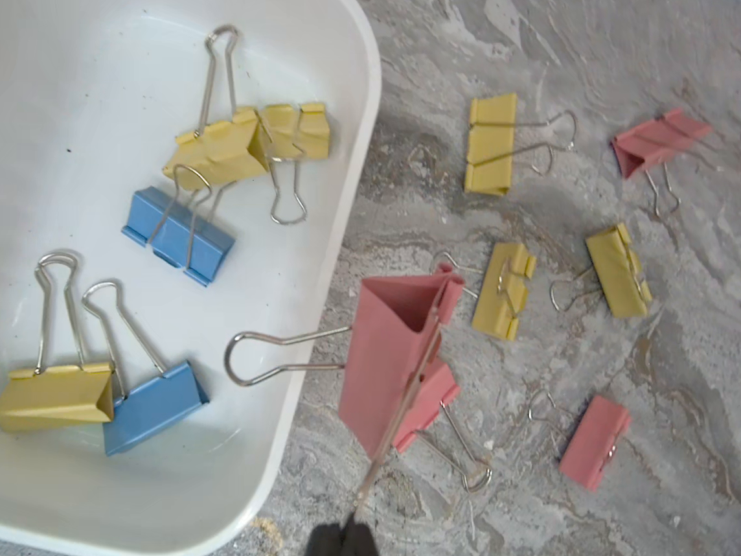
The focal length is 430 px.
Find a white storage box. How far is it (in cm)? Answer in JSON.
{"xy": [73, 70], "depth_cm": 22.3}
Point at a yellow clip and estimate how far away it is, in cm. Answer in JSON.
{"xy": [505, 294], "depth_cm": 24.9}
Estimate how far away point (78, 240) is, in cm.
22.8
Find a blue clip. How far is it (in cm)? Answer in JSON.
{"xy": [168, 396], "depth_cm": 22.6}
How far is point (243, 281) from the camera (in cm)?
24.2
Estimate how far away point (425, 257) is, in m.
0.26
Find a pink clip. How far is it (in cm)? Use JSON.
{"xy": [604, 421], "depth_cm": 26.5}
